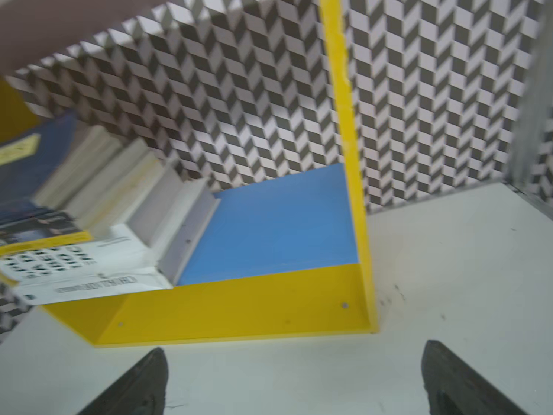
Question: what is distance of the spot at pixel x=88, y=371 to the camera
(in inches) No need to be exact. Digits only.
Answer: 16

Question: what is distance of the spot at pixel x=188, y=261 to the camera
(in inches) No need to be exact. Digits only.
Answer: 13

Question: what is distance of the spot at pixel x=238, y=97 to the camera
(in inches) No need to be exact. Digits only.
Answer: 17

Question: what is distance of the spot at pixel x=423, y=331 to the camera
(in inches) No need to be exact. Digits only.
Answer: 13

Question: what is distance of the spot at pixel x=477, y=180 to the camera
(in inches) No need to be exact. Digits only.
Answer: 21

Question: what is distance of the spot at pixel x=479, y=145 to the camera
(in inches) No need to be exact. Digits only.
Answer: 19

